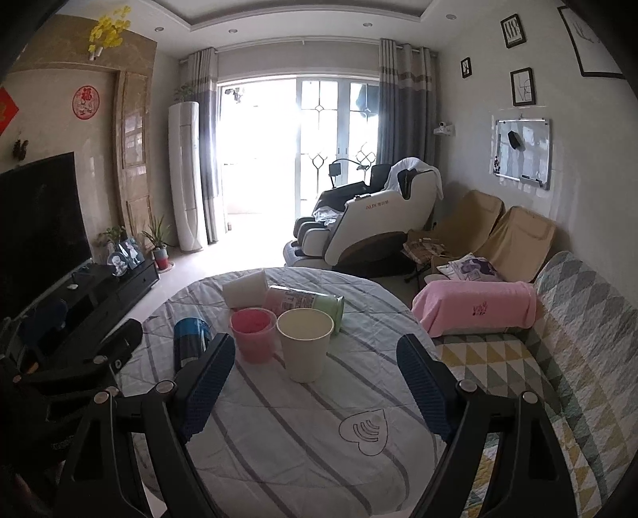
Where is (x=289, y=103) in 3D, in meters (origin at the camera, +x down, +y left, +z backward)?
(-2.143, 0.313, -2.561)

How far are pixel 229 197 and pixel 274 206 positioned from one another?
67.3 centimetres

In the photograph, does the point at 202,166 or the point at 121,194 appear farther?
the point at 202,166

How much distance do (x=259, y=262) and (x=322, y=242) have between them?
747 mm

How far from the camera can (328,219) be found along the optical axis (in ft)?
6.569

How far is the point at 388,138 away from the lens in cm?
227.3

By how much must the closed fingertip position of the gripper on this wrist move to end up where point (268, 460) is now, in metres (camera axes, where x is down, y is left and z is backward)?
(0.170, 0.052, -0.080)

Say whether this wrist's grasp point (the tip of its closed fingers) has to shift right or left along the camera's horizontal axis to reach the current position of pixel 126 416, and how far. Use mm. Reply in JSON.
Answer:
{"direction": "left", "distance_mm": 64}

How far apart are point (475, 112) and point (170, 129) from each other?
2.963m

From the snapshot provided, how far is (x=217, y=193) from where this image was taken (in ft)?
8.836

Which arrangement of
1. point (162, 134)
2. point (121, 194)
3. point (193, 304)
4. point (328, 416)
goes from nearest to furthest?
1. point (328, 416)
2. point (193, 304)
3. point (121, 194)
4. point (162, 134)

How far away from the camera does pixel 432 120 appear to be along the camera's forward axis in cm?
213.2

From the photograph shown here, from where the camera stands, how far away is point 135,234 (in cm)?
185.0

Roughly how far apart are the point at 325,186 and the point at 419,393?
294.1 cm

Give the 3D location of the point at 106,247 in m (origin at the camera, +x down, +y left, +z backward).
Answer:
(-0.215, 1.733, -1.493)

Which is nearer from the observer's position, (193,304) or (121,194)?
(193,304)

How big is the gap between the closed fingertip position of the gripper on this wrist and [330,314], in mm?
261

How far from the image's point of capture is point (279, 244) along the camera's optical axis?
8.970ft

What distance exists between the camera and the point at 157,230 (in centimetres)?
208.4

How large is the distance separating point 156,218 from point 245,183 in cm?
132.3

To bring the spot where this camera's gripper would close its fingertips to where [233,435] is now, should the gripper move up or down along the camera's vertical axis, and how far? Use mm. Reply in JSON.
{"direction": "down", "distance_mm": 157}

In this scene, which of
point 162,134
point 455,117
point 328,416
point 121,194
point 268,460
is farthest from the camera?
point 162,134

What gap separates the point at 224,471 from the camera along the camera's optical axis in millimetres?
188

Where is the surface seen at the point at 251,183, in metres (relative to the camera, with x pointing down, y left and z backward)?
(-1.210, 0.857, -3.096)

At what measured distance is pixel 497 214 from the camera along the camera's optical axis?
52.43 inches

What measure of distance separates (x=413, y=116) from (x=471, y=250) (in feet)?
5.416

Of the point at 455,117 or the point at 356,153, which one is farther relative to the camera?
the point at 356,153
